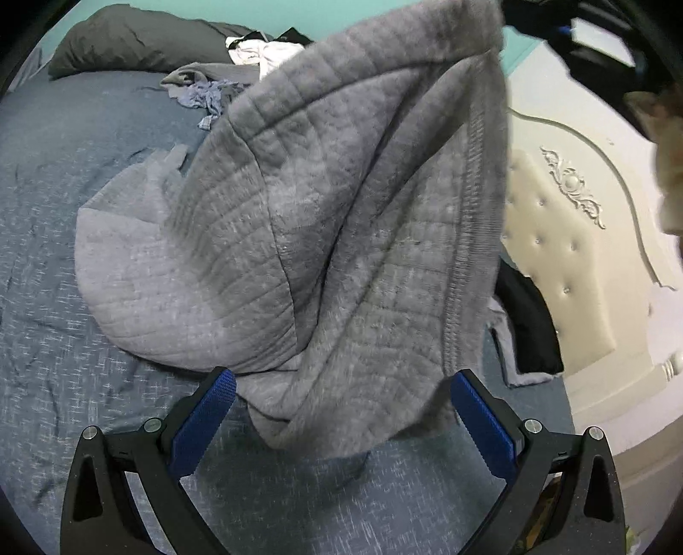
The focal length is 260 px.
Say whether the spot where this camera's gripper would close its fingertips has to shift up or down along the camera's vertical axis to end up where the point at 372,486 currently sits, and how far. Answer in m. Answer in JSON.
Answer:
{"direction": "down", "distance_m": 0.181}

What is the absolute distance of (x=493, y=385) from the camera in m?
0.421

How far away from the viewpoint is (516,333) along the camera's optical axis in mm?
461

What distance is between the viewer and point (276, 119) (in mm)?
106

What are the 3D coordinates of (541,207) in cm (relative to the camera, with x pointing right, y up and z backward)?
(69.0, 29.1, -68.6)

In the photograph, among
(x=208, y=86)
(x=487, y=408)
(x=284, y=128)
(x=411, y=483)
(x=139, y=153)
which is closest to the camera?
(x=487, y=408)

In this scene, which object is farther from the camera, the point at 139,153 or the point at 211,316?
the point at 139,153

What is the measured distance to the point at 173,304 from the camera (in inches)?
6.73

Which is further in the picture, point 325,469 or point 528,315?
point 528,315

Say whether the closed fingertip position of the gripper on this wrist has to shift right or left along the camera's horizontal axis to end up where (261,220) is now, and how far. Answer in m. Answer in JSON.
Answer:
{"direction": "left", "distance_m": 0.043}

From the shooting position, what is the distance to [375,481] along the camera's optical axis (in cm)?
23.7

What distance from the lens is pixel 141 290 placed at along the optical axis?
0.170m

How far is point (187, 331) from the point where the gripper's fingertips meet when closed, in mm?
118

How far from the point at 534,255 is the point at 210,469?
0.985m

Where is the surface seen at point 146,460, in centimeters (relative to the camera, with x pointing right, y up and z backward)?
(-5.4, -4.6, -4.5)

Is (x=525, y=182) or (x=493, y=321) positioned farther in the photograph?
(x=525, y=182)

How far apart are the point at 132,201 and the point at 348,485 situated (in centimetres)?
43.2

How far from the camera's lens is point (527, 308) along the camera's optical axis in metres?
0.480

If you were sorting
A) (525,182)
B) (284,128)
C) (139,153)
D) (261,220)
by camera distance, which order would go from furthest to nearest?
(525,182) > (139,153) > (261,220) > (284,128)

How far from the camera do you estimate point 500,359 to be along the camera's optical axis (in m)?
0.468

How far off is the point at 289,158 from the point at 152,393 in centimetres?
23.3

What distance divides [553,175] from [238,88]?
40.34 inches

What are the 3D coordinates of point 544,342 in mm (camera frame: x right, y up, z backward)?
(452, -114, -451)

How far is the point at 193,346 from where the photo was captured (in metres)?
0.166

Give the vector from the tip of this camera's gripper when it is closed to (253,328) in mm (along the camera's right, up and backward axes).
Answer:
(-60, 9, -40)

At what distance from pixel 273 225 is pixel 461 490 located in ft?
1.308

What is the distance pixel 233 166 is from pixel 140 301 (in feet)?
0.440
